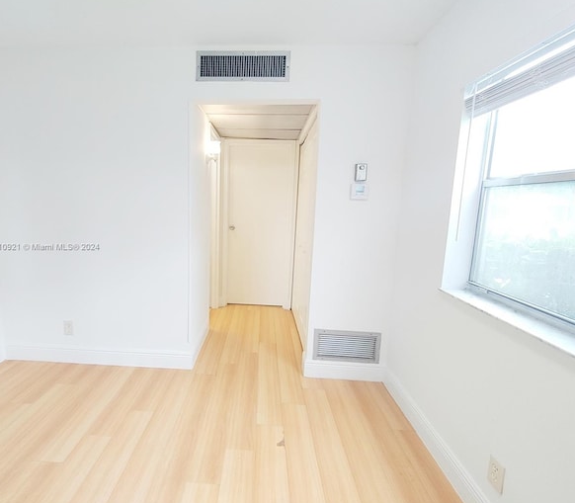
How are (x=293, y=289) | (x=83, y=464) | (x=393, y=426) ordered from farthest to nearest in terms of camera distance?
(x=293, y=289) > (x=393, y=426) > (x=83, y=464)

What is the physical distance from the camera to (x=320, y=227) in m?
1.84

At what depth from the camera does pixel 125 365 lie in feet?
6.68

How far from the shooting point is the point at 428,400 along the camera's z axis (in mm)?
1425

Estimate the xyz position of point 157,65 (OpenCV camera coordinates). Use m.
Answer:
(-0.91, -1.31, 1.75)

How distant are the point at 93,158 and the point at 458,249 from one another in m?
2.49

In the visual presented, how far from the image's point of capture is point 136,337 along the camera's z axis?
6.65 ft

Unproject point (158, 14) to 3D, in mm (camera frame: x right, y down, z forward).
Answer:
(-748, -1378, 1436)

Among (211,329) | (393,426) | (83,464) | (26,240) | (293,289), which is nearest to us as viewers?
(83,464)

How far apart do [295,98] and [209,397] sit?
2143mm

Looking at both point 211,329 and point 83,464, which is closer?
point 83,464

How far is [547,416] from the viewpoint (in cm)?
81

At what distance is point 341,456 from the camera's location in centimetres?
133

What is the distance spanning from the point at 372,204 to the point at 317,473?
161 centimetres

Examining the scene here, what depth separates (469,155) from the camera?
1.23 meters

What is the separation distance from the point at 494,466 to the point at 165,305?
209cm

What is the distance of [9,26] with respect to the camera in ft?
5.10

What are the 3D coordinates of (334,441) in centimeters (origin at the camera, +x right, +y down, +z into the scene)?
(26, 106, 142)

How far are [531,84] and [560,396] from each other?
113cm

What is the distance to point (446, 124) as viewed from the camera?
1342 mm

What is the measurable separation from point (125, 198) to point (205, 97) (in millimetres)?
939

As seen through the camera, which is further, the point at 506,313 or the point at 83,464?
the point at 83,464

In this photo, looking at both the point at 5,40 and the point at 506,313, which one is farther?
the point at 5,40
